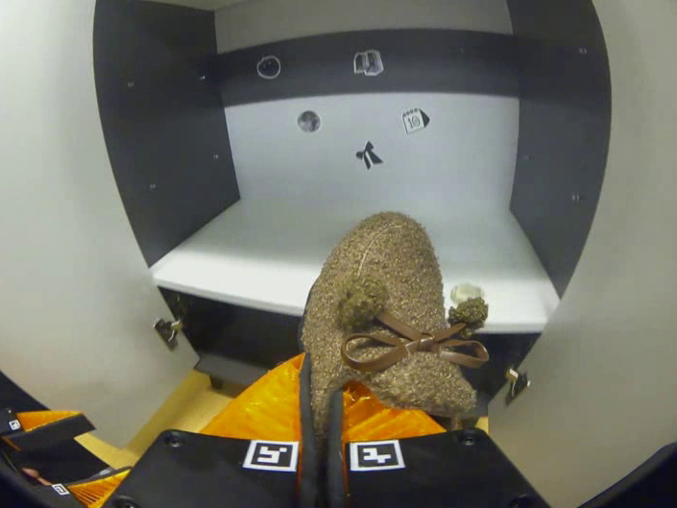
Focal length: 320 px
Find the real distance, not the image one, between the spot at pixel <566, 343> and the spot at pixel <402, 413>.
196mm
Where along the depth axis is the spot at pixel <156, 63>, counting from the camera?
285mm
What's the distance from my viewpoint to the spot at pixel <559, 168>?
253mm
